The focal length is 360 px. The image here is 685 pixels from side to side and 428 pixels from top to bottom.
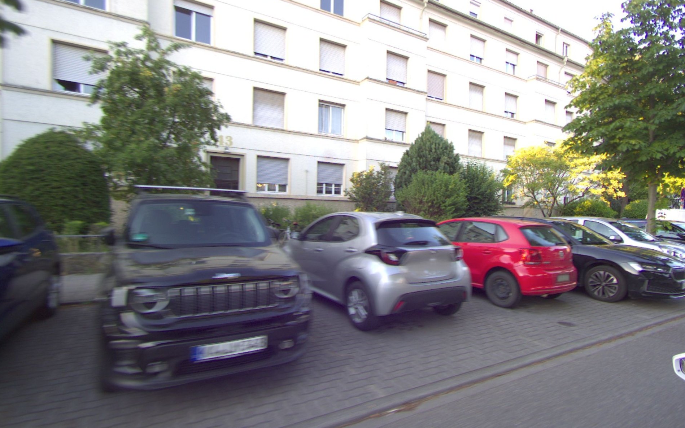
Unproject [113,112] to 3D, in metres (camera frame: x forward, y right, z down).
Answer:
(10.03, -6.42, -2.74)

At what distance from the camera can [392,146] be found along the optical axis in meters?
19.5

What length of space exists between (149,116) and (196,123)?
1.30 m

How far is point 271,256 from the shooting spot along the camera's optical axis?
3.31 m

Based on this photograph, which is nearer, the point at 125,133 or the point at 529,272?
the point at 529,272

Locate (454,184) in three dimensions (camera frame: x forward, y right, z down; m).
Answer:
(13.85, 4.37, -1.09)

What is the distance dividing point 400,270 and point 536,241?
2.86 m

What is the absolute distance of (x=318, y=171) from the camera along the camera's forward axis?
1827cm

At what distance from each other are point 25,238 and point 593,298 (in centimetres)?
867

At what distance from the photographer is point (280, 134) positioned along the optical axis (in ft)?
55.7

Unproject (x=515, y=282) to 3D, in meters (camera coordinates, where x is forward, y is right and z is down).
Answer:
(5.68, 2.78, 1.06)

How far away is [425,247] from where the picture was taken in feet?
15.2

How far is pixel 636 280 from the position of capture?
20.3 feet

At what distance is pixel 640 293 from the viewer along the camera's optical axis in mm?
6169

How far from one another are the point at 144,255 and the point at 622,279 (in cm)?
757

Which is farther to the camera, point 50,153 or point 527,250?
point 50,153

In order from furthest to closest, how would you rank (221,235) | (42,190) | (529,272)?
(42,190) > (529,272) > (221,235)

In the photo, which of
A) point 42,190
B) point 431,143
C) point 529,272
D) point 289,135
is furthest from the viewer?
point 289,135

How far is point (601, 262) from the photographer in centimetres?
677

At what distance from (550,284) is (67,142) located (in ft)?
35.4

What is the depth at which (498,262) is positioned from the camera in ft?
19.5

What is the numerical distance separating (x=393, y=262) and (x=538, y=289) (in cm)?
280

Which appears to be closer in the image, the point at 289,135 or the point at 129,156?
the point at 129,156
